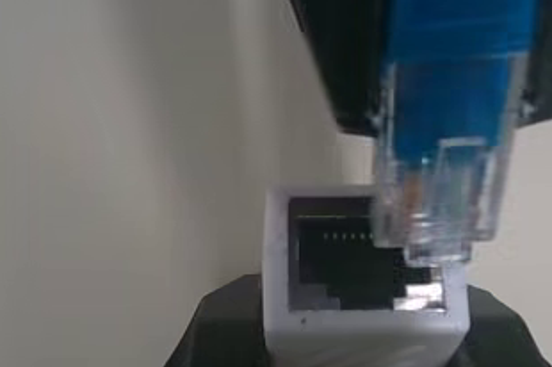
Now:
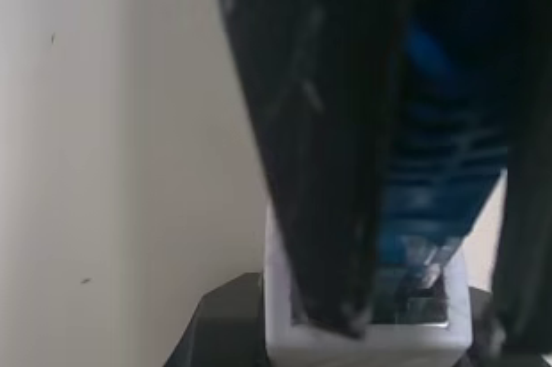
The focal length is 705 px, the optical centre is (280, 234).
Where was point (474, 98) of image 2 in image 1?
moved
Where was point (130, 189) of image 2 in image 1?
out of view
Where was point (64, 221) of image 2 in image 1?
out of view
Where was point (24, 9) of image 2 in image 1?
out of view
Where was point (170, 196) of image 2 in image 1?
[40, 229]
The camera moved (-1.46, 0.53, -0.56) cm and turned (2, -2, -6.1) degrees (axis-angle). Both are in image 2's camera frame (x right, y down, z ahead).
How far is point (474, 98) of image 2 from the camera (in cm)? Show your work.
Same point in image 1: it moved, so can't triangulate
Depth: about 5.1 cm
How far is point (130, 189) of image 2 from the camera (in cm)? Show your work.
Same point in image 1: out of view, so can't triangulate
Depth: about 11.2 cm
